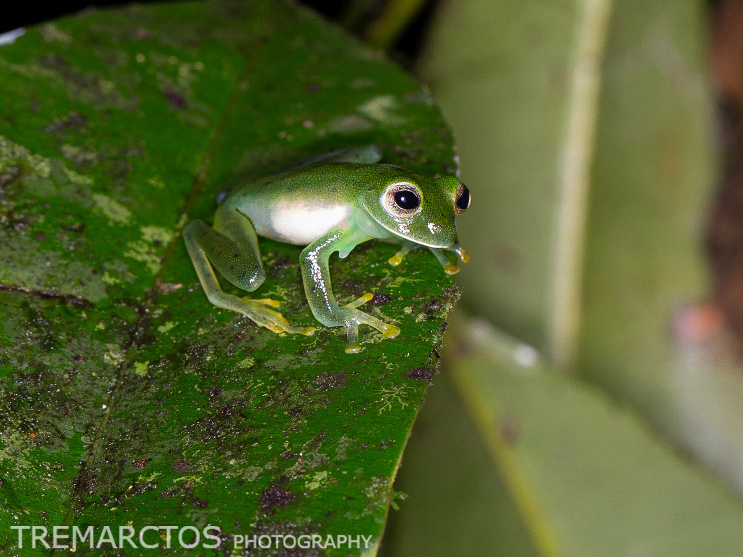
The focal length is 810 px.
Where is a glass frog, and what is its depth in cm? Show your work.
Position in the image: (325, 230)
Opposite edges: (194, 266), (468, 194)
Span in pixels = √((468 - 194)² + (266 - 194)²) = 283 px
Real span ≈ 2.8 cm
Distance from the camera = focal length × real span / span in pixels = 810 × 2.8 / 283 = 8.0 cm
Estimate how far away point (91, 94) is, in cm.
8.9
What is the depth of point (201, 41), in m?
0.099
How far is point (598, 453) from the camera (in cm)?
11.1
